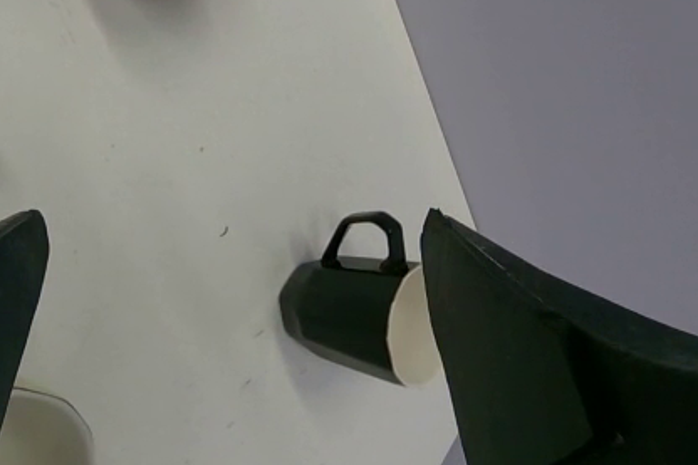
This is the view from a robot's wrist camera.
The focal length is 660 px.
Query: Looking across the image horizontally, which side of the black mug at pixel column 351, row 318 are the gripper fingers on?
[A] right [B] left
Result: B
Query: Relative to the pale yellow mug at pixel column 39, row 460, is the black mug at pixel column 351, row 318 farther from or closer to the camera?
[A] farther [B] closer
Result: A
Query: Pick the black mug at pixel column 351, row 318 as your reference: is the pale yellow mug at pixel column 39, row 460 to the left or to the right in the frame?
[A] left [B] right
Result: A
